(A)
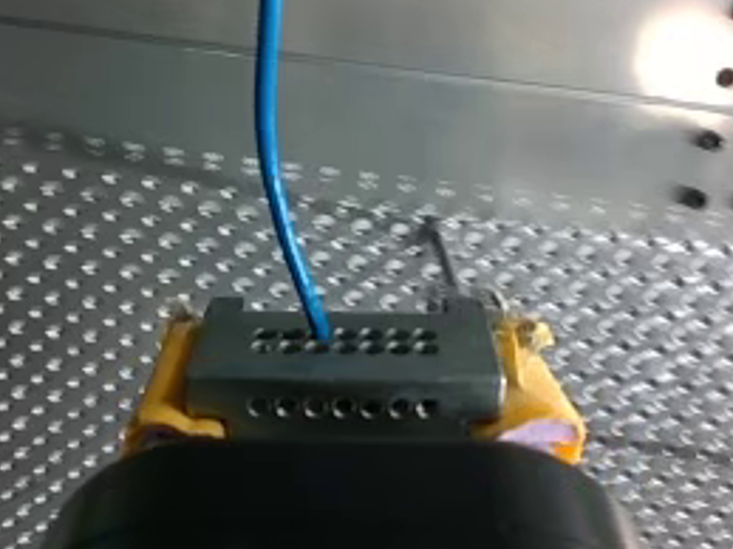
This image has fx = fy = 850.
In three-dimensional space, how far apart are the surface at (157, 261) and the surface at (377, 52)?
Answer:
They're about 16.7 centimetres apart.
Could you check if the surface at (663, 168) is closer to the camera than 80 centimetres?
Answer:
yep
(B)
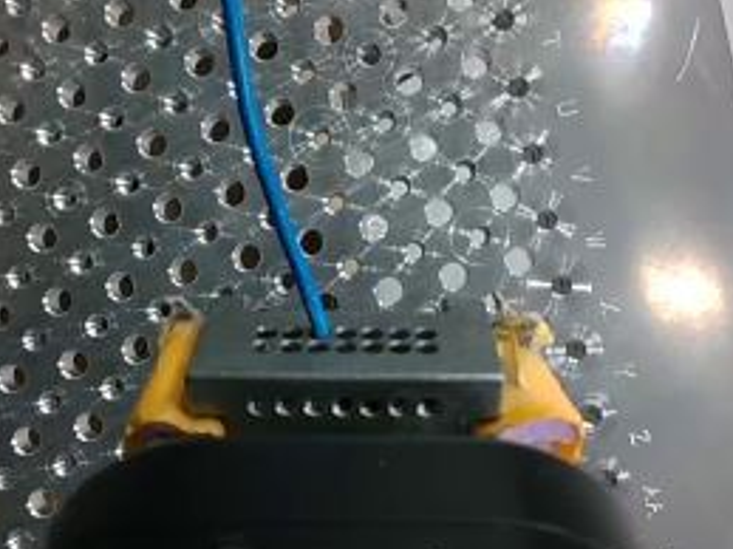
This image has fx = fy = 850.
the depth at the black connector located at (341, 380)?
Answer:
10.9 centimetres or so.
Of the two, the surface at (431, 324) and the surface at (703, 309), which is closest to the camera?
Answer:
The surface at (431, 324), it seems.
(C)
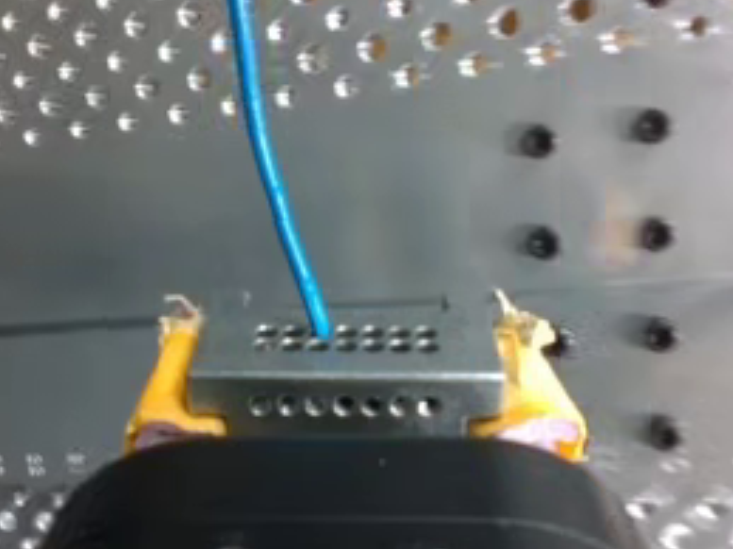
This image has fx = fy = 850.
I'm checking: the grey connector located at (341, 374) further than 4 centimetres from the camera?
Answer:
yep
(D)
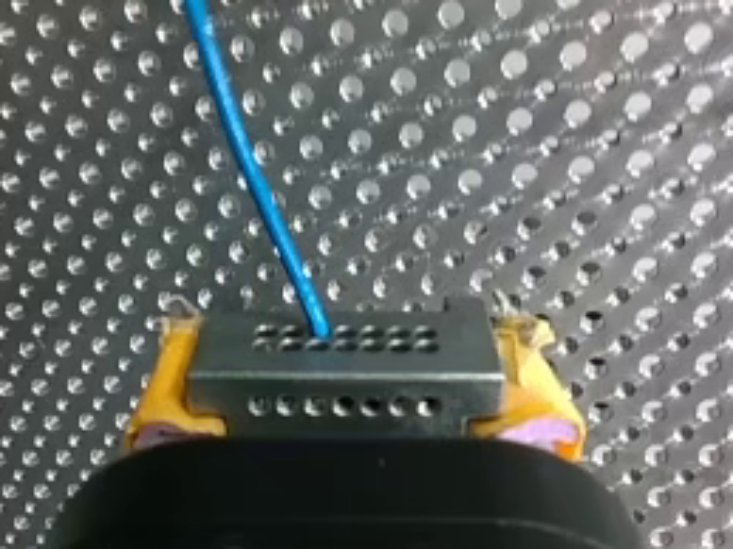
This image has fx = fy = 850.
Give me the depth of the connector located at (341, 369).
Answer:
Depth: 10.9 centimetres.
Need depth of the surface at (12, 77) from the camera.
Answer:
The camera is 35.8 centimetres from the surface at (12, 77).
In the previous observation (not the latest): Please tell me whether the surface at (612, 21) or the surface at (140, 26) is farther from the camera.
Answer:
The surface at (140, 26) is deeper.
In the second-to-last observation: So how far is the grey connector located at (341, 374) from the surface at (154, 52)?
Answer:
About 20.9 centimetres apart.
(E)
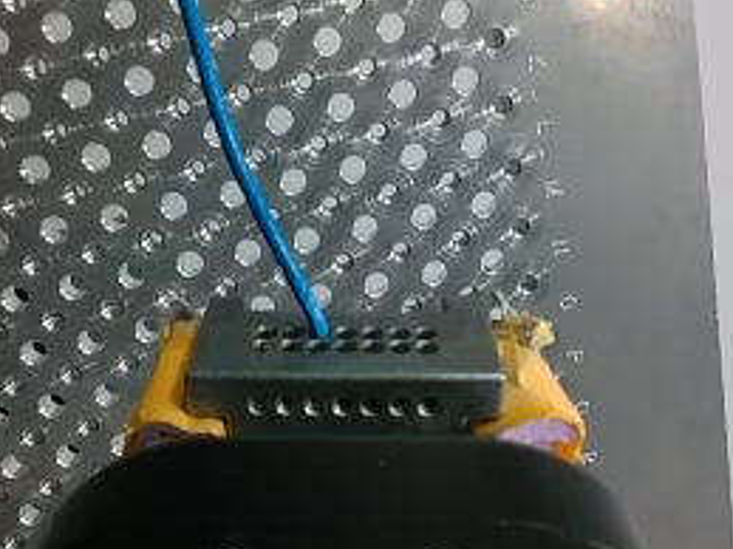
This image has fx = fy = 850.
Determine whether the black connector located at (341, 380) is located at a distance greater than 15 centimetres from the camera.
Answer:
nope
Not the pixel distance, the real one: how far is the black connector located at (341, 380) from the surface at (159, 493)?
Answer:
I get 3.4 centimetres.
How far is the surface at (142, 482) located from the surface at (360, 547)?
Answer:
It's about 2.3 centimetres.
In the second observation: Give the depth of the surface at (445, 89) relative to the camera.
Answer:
It's roughly 26.7 centimetres from the lens.
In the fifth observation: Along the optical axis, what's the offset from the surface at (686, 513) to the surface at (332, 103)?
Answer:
My estimate is -5.1 centimetres.
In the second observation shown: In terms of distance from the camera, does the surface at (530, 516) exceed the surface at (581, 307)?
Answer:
nope
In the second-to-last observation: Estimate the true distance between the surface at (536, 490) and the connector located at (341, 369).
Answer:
roughly 3.5 centimetres
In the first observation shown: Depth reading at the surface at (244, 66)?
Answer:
Looks like 44.1 centimetres.
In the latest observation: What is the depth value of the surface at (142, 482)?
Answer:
I'd estimate 8.1 centimetres.
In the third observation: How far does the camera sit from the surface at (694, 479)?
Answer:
It's about 25.8 centimetres away.
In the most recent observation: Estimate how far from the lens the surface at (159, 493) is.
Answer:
Roughly 8.0 centimetres from the viewpoint.
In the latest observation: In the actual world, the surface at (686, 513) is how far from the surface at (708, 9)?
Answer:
My estimate is 19.5 centimetres.
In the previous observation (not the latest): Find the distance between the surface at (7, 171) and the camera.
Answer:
The camera is 37.5 centimetres from the surface at (7, 171).
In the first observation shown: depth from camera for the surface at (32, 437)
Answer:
Looks like 51.5 centimetres.
